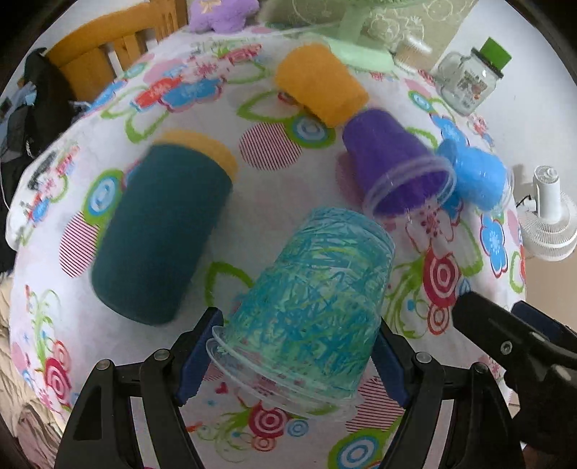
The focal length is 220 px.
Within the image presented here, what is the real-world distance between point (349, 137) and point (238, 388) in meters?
0.203

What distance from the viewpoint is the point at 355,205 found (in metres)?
0.171

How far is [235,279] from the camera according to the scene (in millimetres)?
145

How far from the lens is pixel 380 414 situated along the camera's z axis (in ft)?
0.432

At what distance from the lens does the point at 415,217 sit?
0.178 meters

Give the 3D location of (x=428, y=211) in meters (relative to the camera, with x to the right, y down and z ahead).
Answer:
(0.133, -0.039, 0.182)

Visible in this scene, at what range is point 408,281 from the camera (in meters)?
0.161

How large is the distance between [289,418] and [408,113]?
1.168 feet

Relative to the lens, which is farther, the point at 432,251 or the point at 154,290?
the point at 432,251

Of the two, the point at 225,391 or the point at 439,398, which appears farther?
the point at 225,391

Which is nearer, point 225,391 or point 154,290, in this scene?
point 154,290

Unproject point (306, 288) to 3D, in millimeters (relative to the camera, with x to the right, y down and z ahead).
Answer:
(6, 13, 78)

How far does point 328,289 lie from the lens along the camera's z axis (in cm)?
7.7

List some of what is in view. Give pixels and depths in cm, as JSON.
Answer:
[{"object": "dark tumbler", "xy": [155, 235], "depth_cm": 9.5}]

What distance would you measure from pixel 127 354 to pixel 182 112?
0.227m

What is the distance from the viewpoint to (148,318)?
0.093 metres

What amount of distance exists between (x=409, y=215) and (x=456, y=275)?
0.252ft

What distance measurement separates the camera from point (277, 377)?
0.064 meters
